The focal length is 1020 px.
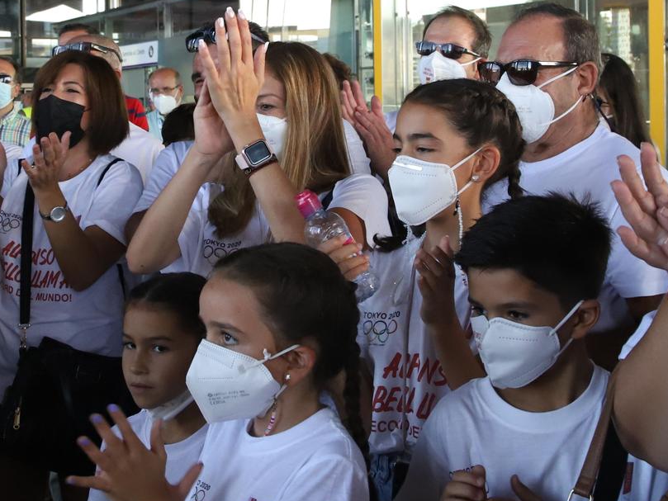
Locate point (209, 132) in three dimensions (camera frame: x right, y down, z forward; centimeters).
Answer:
(-33, -31, 262)

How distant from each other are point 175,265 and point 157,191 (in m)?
0.24

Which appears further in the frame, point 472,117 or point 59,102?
point 59,102

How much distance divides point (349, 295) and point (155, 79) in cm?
818

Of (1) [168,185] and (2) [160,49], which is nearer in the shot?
(1) [168,185]

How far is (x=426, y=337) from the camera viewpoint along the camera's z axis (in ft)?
8.09

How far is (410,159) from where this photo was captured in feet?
8.14

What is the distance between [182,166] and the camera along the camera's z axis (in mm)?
2679

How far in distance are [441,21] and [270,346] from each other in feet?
7.88

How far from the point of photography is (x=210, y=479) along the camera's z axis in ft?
6.85

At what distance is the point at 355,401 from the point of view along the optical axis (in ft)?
7.21

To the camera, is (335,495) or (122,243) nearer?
(335,495)

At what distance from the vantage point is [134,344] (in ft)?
7.87

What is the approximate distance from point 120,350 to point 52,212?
503 mm

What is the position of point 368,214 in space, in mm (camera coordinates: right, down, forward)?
(86, -97, 2659)

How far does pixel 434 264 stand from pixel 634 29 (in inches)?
139

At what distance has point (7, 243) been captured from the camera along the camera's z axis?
3.14 meters

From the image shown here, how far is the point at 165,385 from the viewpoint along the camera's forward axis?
7.79 ft

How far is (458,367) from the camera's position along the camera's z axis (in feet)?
7.57

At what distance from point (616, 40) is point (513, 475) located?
4.05 meters

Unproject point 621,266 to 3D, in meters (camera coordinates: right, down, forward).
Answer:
(0.64, 0.03, 2.37)

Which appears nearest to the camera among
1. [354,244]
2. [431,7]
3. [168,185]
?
[354,244]

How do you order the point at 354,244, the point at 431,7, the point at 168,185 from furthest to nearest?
the point at 431,7
the point at 168,185
the point at 354,244
